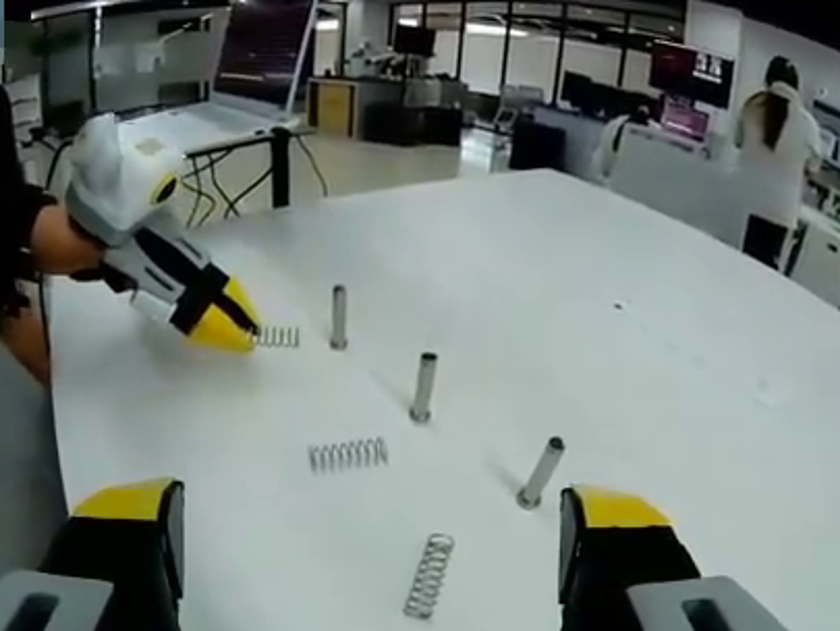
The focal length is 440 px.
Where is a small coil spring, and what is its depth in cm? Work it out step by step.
Position in the image: (353, 455)
Endpoints: (309, 460), (387, 450)
Size in the image = √((387 - 309)² + (460 - 450)²) = 79 px
True size ≈ 5.4 cm
Depth = focal length · true size / size in the image = 440 · 5.4 / 79 = 30.1 cm
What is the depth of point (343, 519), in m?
0.243
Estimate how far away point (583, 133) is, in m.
3.800
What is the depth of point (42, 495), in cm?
22.9
